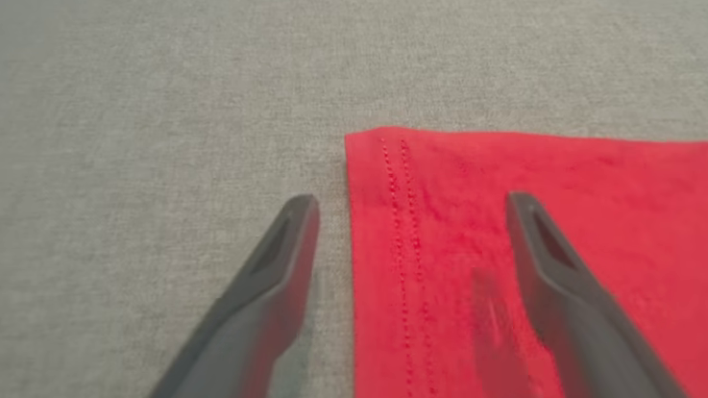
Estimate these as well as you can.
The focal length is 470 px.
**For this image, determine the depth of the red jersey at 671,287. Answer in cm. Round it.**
That's 13 cm.

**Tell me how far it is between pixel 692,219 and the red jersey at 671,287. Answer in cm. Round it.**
About 3 cm apart.

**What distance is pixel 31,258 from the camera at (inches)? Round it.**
Its depth is about 6 in.

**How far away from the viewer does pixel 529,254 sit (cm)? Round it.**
The depth is 8 cm.

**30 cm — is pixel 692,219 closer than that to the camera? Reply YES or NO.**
YES.

